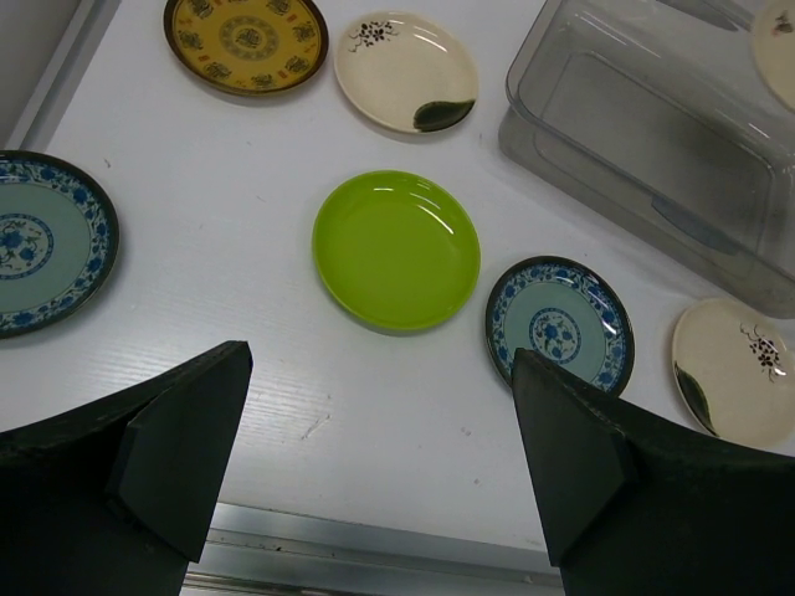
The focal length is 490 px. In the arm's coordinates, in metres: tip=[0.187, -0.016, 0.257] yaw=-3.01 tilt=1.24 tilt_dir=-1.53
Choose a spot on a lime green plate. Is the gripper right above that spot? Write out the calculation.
Lime green plate: at (395, 248)
Where the gripper would land: (307, 428)
Gap right in the image ≈ 0.066 m
Gap up in the image ≈ 0.157 m
Image right, in the arm's axes = (cos(yaw), sin(yaw)) = (cos(-3.01), sin(-3.01)) = (-0.991, -0.131)
Image up, in the arm's axes = (-sin(yaw), cos(yaw)) = (0.131, -0.991)
Move = gap right × image right + gap up × image up = 0.066 × (-0.991, -0.131) + 0.157 × (0.131, -0.991) = (-0.045, -0.164) m
Target = tip + move = (0.187, -0.016) + (-0.045, -0.164) = (0.142, -0.180) m
Distance to move = √((-0.045)² + (-0.164)²) = 0.170 m
Lined up (within 0.02 m)? 0.170 ≥ 0.02, so no
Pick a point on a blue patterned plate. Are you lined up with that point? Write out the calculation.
Blue patterned plate: at (59, 226)
Where the gripper would land: (307, 428)
Gap right in the image ≈ -0.202 m
Gap up in the image ≈ 0.145 m
Image right, in the arm's axes = (cos(yaw), sin(yaw)) = (cos(-3.01), sin(-3.01)) = (-0.991, -0.131)
Image up, in the arm's axes = (-sin(yaw), cos(yaw)) = (0.131, -0.991)
Move = gap right × image right + gap up × image up = -0.202 × (-0.991, -0.131) + 0.145 × (0.131, -0.991) = (0.219, -0.117) m
Target = tip + move = (0.187, -0.016) + (0.219, -0.117) = (0.406, -0.133) m
Distance to move = √(0.219² + (-0.117)²) = 0.248 m
Lined up (within 0.02 m)? 0.248 ≥ 0.02, so no
